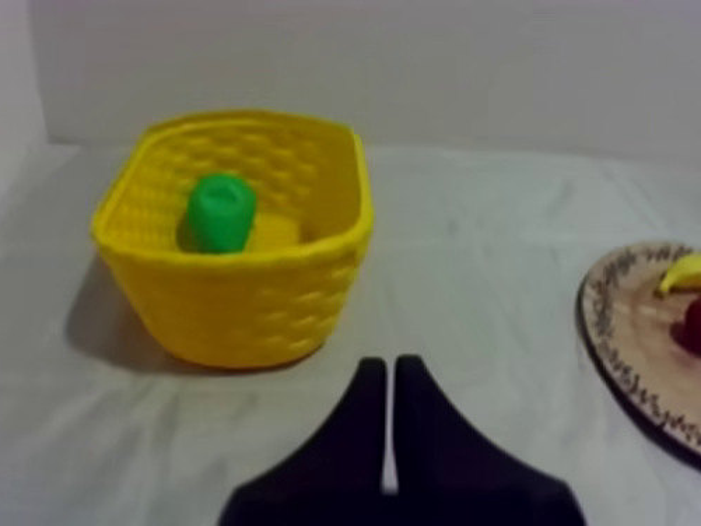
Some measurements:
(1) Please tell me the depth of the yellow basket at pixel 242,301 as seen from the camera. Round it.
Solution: about 33 cm
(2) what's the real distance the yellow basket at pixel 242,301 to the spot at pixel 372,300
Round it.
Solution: about 16 cm
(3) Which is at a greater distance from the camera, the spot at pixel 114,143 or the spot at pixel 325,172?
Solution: the spot at pixel 114,143
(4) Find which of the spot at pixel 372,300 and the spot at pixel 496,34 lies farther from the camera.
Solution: the spot at pixel 496,34
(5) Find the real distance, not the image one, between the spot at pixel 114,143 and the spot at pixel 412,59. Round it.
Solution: about 40 cm
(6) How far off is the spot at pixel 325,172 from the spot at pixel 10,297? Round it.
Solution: about 32 cm
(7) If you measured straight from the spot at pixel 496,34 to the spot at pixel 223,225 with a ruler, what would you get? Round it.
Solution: about 43 cm
